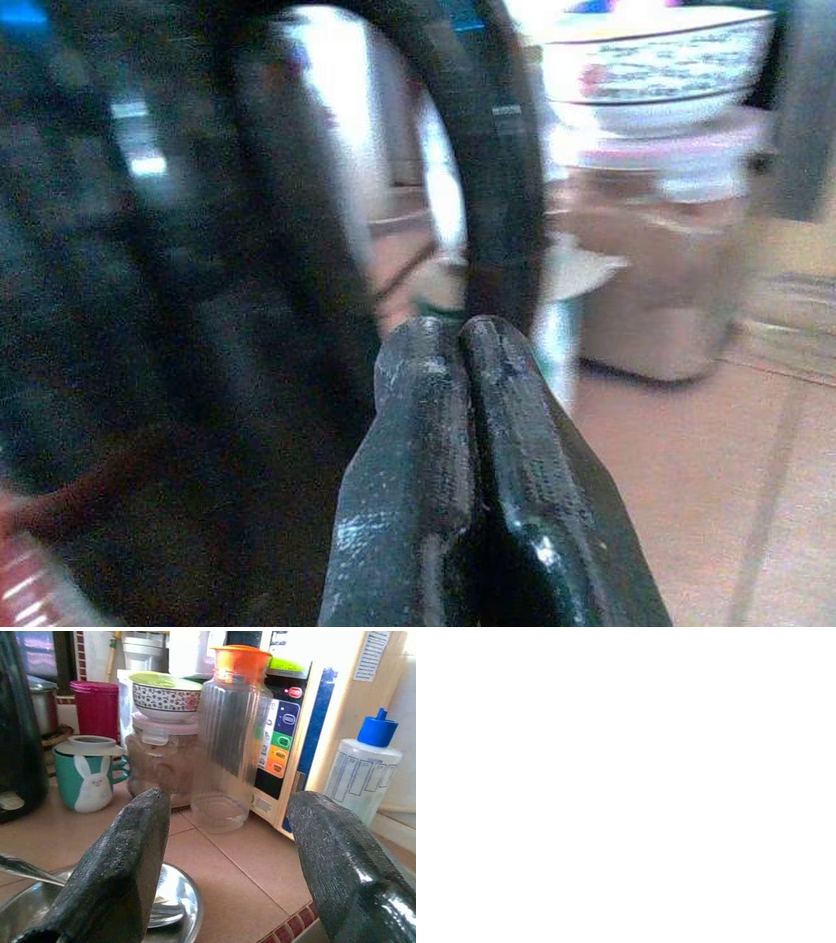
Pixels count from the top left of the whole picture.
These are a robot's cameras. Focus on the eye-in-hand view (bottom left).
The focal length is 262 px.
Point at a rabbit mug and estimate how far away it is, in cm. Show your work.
Location: (92, 780)
Edge pixels: (86, 735), (97, 810)
Apparent size = sqrt((97 - 86)**2 + (810 - 735)**2) = 76 px
True size ~ 11.7 cm
Distance from the camera = focal length * true size / apparent size = 262 * 11.7 / 76 = 40.3 cm
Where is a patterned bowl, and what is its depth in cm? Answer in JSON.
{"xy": [166, 695], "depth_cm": 35.3}
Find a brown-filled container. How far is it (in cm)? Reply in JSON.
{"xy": [155, 764], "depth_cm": 37.5}
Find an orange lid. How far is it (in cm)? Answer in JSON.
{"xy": [242, 661], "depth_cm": 30.1}
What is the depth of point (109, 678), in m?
0.740
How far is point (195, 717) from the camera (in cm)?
39.2
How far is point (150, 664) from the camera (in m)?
0.691
